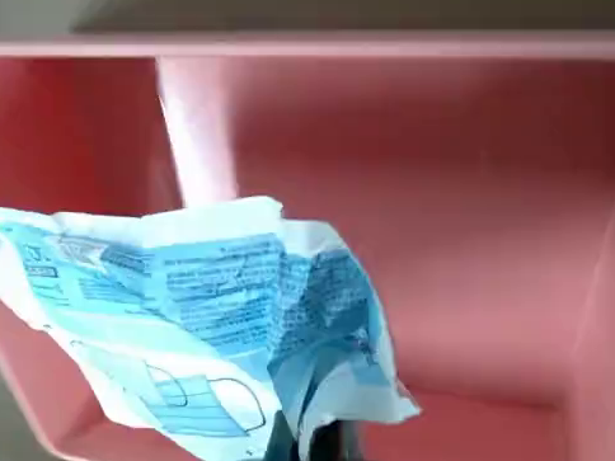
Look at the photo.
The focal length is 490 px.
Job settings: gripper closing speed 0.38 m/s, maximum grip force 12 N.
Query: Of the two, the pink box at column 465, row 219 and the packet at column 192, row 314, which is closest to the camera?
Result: The packet
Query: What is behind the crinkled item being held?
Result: The inside of an open pinkish-red box
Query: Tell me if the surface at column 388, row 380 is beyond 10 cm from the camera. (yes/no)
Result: Yes
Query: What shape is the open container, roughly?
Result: Rectangular
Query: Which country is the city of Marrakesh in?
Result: Morocco
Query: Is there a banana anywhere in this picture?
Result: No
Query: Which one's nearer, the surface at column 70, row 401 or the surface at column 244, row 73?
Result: The surface at column 244, row 73
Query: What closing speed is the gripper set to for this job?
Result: 0.38 m/s
